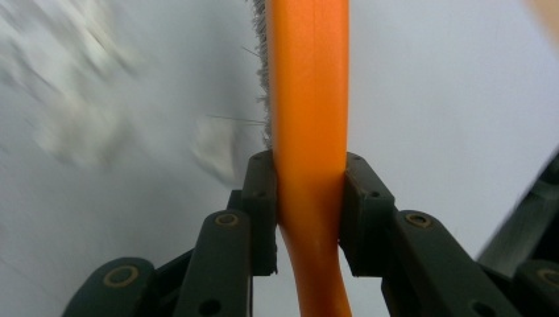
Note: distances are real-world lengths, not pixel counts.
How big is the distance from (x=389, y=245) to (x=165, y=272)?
0.056 m

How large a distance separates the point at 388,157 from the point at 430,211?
58mm

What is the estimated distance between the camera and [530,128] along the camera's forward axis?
0.247 metres

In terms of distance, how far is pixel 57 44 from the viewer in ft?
0.509

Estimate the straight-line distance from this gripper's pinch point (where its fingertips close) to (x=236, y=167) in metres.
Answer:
0.078

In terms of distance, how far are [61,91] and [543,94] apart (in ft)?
1.192

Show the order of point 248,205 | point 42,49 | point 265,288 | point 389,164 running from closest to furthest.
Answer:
point 248,205, point 42,49, point 265,288, point 389,164

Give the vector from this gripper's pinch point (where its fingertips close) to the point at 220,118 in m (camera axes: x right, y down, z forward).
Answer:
(-0.045, -0.031, 0.067)

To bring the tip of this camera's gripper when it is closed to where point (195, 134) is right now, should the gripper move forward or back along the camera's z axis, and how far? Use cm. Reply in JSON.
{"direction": "forward", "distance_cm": 6.3}

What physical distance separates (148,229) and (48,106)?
0.285 feet

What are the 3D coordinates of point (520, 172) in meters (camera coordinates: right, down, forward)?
(0.209, 0.012, 0.246)

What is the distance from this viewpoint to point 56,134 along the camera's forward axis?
15.6 cm

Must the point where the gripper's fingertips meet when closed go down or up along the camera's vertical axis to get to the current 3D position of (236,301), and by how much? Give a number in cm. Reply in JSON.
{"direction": "down", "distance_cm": 1.7}

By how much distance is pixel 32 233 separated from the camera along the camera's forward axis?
0.156 metres

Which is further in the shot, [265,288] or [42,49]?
[265,288]

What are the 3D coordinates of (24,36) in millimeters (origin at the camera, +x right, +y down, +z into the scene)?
(-132, -63, 148)

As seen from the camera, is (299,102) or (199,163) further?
(199,163)

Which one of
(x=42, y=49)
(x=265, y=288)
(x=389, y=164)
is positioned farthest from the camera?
(x=389, y=164)

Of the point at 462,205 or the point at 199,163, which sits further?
the point at 462,205

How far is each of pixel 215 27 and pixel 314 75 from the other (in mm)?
123

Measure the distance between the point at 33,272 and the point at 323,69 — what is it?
18.8cm

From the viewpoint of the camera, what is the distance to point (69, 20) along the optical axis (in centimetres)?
15.6

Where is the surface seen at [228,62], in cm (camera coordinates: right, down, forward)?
(-3.1, -6.0, 17.9)

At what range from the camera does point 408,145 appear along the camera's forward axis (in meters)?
0.215

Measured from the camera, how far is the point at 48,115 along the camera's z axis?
15.5 cm

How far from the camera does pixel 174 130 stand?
0.173 metres

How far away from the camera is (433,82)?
0.219m
